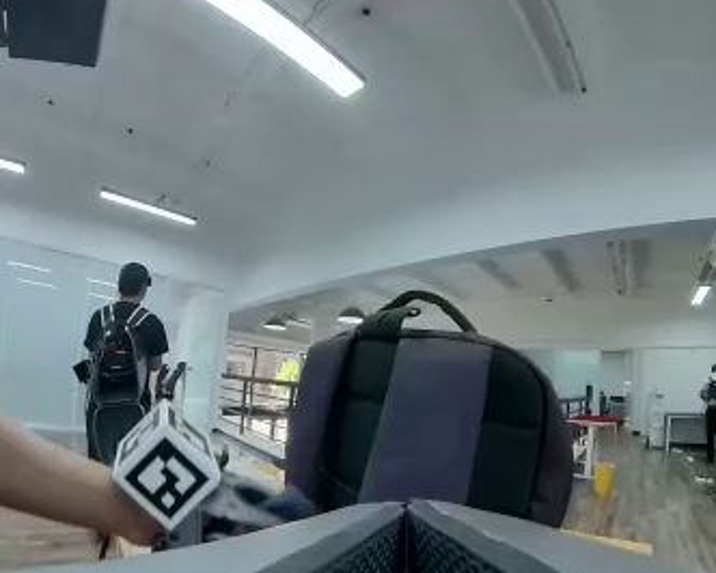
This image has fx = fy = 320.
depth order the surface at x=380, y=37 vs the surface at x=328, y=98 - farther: the surface at x=328, y=98
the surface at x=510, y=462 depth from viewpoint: 0.22 m
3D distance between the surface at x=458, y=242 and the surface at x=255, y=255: 3.56 m
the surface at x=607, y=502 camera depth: 2.14 m
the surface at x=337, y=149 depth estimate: 3.68 m
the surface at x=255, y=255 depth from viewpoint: 5.23 m
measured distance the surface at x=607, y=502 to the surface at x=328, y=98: 4.78 m
